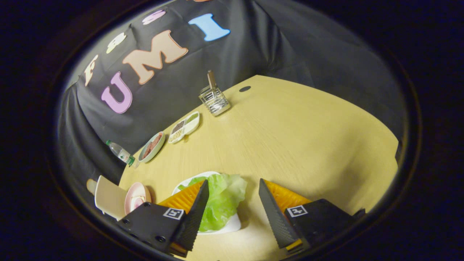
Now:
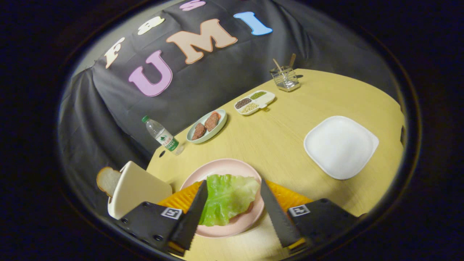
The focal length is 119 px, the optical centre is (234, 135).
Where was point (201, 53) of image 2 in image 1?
[151, 72]
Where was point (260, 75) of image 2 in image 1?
hidden
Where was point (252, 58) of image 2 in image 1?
[202, 69]
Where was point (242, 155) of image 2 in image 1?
[153, 184]
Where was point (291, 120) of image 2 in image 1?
[188, 160]
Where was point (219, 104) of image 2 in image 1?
[174, 119]
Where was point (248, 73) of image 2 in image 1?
[198, 87]
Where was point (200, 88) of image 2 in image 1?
[155, 105]
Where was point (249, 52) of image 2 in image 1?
[199, 63]
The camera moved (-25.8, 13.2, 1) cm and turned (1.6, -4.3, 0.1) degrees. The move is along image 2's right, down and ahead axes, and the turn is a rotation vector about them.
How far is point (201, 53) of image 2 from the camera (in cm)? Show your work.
In image 1: (151, 72)
Lens distortion: too large to triangulate
Depth ≈ 53.5 cm
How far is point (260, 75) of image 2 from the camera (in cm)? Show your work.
In image 1: hidden, so can't triangulate
Depth ≈ 67.6 cm
